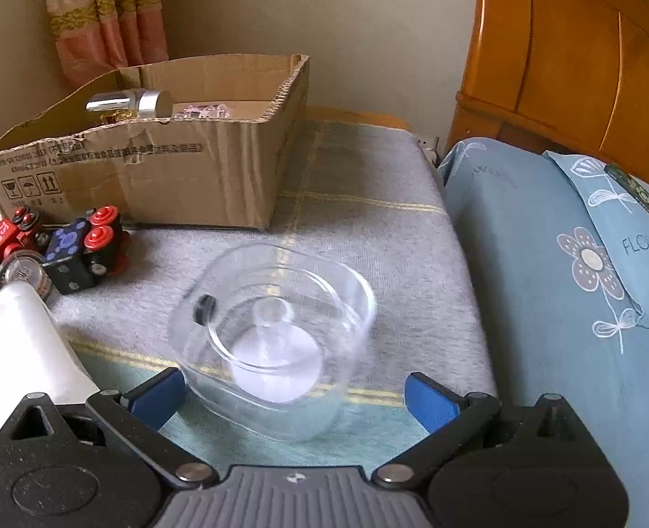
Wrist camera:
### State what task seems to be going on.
Reaching for a clear plastic container

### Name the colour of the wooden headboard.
Orange-brown

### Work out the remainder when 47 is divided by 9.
The remainder is 2.

### From the camera's point of view, which is nearer: point (x=460, y=219) or point (x=314, y=436)? Tell me briefly.
Looks like point (x=314, y=436).

### Work out how far the blue flowered pillow at (x=583, y=264) is from the camera's viewpoint. In inches, please. Tell me briefly.
Estimated at 15.6 inches.

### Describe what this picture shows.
A black gripper with blue pads faces a clear plastic container on a grey and teal cloth, with a cardboard box behind it, small red and black items to the left and a bed with blue flowered bedding to the right.

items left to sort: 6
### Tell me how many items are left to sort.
6 items

